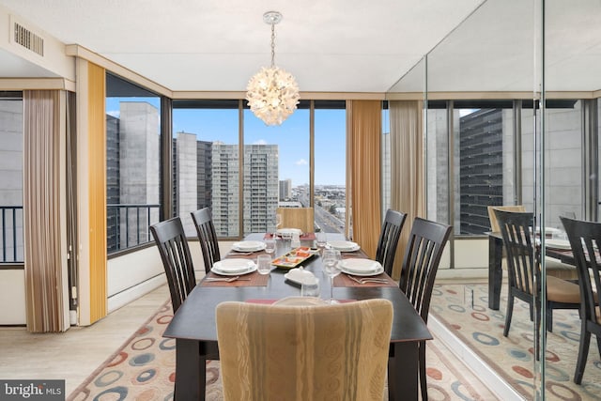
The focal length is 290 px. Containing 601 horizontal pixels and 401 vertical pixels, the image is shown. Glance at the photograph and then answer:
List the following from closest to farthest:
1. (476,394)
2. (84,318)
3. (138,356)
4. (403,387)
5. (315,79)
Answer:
(403,387)
(476,394)
(138,356)
(84,318)
(315,79)

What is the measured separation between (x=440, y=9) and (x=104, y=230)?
11.3 ft

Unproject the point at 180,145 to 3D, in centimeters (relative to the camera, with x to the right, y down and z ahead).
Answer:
(-168, -78, 411)

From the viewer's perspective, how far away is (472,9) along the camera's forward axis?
2.08 m

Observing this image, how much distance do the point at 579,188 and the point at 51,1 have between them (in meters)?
3.30

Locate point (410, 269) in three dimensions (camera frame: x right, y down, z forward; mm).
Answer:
(711, 448, 1891)

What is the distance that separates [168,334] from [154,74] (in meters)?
3.21

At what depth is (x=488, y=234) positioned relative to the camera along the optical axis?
201 cm

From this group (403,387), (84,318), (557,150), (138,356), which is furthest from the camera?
(84,318)

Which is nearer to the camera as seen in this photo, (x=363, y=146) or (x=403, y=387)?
(x=403, y=387)

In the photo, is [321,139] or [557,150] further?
[321,139]

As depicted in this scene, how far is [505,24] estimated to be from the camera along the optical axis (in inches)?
72.9

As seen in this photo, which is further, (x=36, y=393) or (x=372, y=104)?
(x=372, y=104)

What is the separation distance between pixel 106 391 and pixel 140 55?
2.79 metres

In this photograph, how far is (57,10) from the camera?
2094 millimetres

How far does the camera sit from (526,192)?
1.65 meters

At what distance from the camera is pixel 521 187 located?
5.55ft

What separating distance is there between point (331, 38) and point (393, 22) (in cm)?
51

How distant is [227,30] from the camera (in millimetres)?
2352

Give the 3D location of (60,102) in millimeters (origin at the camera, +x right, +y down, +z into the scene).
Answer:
(-2151, -875, 2629)

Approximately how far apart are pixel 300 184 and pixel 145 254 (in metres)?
2.19

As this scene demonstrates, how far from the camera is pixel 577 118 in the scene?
4.57ft

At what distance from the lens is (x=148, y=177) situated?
3730mm
